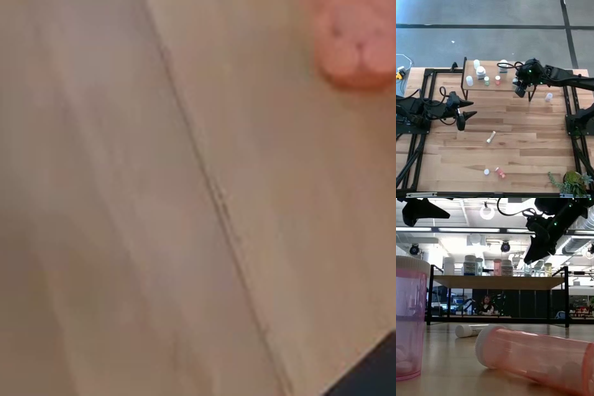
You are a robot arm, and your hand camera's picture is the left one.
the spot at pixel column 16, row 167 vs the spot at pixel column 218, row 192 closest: The spot at pixel column 218, row 192
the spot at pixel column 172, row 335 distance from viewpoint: 32 centimeters
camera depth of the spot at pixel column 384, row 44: 17 centimeters
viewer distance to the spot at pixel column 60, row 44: 39 centimeters
